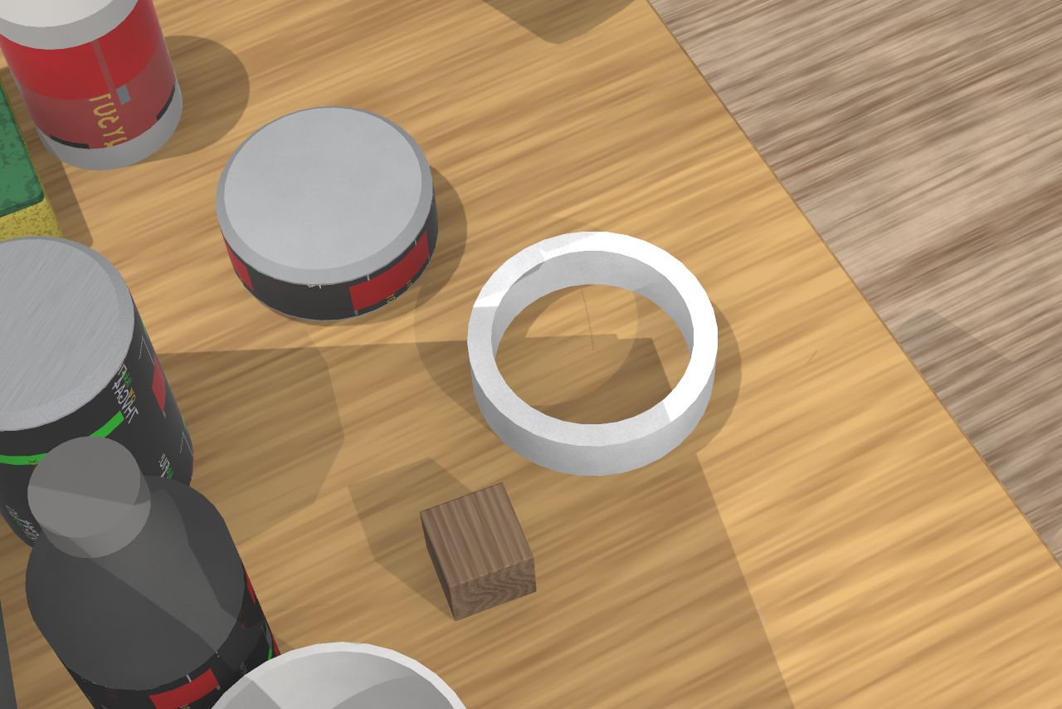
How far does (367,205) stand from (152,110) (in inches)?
4.31

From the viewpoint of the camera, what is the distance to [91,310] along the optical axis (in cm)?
59.3

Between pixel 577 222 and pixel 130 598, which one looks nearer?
pixel 130 598

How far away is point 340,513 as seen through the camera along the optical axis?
26.58 inches

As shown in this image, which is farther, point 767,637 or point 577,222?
point 577,222

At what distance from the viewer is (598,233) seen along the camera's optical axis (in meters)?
0.705

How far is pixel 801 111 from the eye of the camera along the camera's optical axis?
1829 millimetres

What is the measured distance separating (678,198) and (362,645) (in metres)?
0.264

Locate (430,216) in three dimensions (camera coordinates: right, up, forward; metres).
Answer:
(-0.039, 0.054, 0.708)

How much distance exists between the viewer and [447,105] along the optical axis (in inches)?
30.31

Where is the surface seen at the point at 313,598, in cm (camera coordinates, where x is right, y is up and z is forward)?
(-7.9, -8.8, 65.8)

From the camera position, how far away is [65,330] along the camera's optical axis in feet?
1.935

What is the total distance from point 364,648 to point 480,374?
149 mm

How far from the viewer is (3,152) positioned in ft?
2.348

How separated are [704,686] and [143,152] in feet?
1.057

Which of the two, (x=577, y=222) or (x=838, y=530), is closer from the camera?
(x=838, y=530)

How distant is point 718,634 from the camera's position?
0.646 metres

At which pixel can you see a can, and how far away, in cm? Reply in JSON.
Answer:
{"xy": [76, 370], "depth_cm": 58.2}
